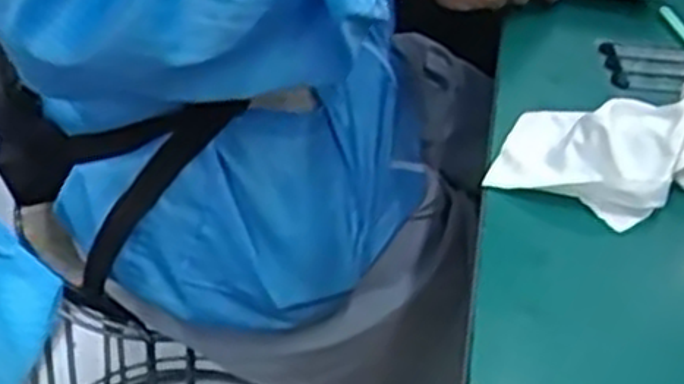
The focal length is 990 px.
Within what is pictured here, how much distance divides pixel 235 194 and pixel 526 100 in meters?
0.24

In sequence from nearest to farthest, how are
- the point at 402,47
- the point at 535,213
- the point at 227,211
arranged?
the point at 535,213 < the point at 227,211 < the point at 402,47

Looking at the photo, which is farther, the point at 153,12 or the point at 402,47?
the point at 402,47

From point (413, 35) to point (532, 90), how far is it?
336 millimetres

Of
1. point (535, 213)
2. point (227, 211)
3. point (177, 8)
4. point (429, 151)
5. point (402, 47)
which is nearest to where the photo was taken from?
point (535, 213)

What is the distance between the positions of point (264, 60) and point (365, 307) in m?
0.26

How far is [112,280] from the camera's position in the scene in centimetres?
77.0

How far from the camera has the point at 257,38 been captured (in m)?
0.60

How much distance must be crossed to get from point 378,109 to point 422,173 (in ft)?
0.25

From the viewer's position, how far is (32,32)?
0.54m

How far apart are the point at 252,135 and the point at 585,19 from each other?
0.818 ft

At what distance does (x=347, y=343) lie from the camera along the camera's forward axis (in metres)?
0.80

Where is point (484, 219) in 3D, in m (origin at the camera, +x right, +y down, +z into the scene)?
(0.073, 0.014, 0.506)

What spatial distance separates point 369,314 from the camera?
31.01 inches

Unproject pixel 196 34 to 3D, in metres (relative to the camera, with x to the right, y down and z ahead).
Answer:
(-0.083, -0.091, 0.577)

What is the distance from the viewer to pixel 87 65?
56.2 centimetres

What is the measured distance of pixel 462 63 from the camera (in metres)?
0.88

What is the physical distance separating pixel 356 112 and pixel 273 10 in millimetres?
172

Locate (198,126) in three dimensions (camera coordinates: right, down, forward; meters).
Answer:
(-0.104, -0.048, 0.730)

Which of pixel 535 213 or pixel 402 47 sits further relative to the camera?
pixel 402 47

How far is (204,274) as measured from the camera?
73.1 cm

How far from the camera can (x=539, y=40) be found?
0.63 meters

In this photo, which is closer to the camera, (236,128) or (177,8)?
(177,8)
